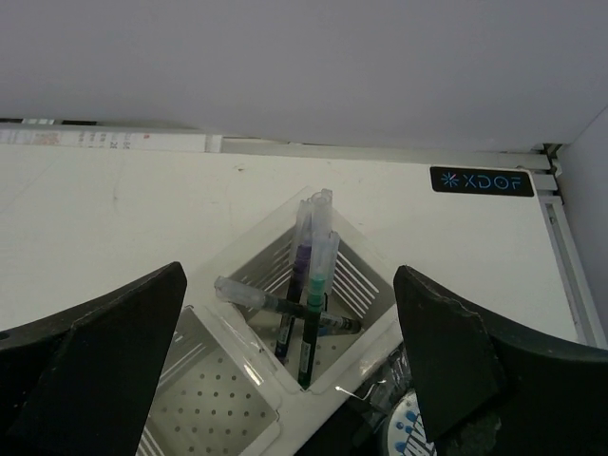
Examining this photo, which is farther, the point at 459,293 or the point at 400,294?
the point at 459,293

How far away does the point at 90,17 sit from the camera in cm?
33.4

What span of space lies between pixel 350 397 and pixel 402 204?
24.8cm

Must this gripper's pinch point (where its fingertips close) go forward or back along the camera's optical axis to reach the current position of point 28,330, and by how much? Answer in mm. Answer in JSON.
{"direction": "back", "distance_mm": 68}

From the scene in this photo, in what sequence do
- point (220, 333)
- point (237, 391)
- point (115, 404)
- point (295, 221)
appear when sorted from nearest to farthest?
point (115, 404) < point (220, 333) < point (295, 221) < point (237, 391)

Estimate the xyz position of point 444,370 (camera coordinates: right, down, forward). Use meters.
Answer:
(0.037, 0.037, 0.099)

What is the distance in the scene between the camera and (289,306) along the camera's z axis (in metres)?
0.235

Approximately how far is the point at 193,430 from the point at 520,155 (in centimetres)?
45.6

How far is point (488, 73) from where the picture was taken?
359mm

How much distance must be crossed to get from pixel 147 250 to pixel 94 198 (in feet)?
0.297

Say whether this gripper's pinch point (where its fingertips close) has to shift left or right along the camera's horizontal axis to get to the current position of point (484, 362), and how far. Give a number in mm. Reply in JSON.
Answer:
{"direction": "right", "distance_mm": 44}

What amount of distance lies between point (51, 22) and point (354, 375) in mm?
402

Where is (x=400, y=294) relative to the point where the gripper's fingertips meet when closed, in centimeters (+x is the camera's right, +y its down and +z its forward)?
(4.4, 0.7, -0.5)

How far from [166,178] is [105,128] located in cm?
12.7

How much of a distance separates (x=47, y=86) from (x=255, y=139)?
23.5cm

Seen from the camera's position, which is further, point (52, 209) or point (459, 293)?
point (52, 209)

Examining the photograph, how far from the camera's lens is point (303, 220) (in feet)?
0.730

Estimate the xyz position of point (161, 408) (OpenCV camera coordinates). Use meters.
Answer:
(-0.106, 0.130, 0.274)

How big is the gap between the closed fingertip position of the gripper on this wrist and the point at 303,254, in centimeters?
8.4

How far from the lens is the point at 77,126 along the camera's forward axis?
45.4cm

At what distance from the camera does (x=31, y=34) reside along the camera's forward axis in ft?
1.157

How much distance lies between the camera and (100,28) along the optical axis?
1.122 ft

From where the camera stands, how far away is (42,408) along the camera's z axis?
0.228 feet

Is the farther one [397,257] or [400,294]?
[397,257]

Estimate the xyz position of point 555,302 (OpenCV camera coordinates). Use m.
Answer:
(0.235, 0.065, 0.344)

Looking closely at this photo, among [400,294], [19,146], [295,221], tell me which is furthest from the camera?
[19,146]

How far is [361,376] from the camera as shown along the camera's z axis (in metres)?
0.189
